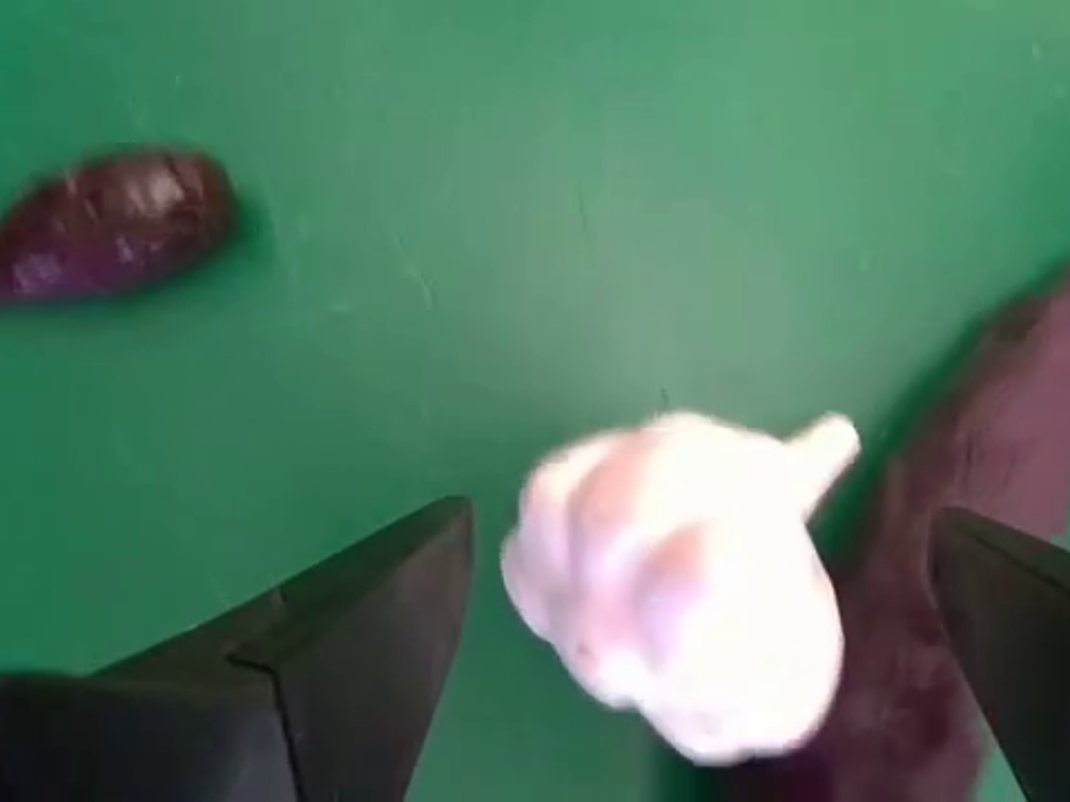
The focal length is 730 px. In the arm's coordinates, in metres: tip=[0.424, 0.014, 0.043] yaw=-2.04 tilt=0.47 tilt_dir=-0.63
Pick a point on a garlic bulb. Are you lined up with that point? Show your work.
Garlic bulb: pixel (681, 584)
Going straight down, the gripper lands at: (714, 528)
Offset right in the image ≈ -0.007 m
Offset up in the image ≈ -0.006 m
Image right, in the arm's axes = (cos(yaw), sin(yaw)) = (cos(-2.04), sin(-2.04)) = (-0.452, -0.892)
Image up, in the arm's axes = (-sin(yaw), cos(yaw)) = (0.892, -0.452)
Move = offset right × image right + offset up × image up = -0.007 × (-0.452, -0.892) + (-0.006) × (0.892, -0.452) = (-0.002, 0.009) m
New position = tip + move = (0.424, 0.014) + (-0.002, 0.009) = (0.422, 0.023) m
Length of the move = √((-0.002)² + 0.009²) = 0.009 m
Lined up (within 0.02 m)? 0.009 < 0.02, so yes
